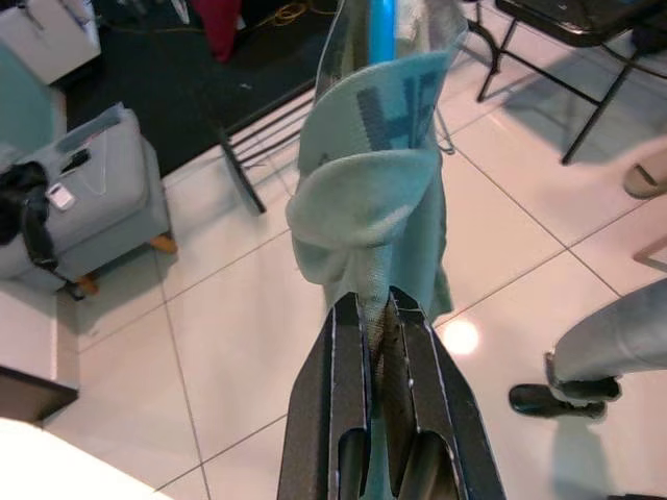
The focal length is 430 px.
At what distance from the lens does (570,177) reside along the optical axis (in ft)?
3.800

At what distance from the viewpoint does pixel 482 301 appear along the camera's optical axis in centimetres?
104.8

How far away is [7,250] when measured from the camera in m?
1.140

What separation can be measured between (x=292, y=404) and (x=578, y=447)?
999 mm

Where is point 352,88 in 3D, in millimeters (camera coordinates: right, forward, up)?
(4, 99, 37)

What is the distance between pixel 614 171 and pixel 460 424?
1316 mm

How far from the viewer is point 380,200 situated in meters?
0.097

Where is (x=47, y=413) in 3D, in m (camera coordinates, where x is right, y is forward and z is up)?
(-0.815, 1.189, -0.467)

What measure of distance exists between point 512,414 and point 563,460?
0.401 ft

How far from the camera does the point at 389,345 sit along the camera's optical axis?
8.7 cm

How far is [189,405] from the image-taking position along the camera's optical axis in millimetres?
1102

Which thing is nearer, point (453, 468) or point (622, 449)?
point (453, 468)

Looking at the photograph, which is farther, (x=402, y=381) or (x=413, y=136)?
(x=413, y=136)

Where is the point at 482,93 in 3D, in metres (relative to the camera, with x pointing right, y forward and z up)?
(0.475, 1.378, 0.504)

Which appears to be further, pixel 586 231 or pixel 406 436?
pixel 586 231

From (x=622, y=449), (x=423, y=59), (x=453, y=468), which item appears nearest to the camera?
(x=453, y=468)

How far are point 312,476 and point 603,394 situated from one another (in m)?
0.819

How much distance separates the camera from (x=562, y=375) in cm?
68.7

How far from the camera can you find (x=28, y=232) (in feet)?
3.609

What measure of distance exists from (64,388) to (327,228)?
1.368 metres

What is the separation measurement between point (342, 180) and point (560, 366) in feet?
2.350

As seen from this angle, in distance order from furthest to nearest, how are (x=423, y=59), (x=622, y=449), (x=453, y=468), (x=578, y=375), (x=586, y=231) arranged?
(x=586, y=231), (x=622, y=449), (x=578, y=375), (x=423, y=59), (x=453, y=468)

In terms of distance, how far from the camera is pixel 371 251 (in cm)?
9.6
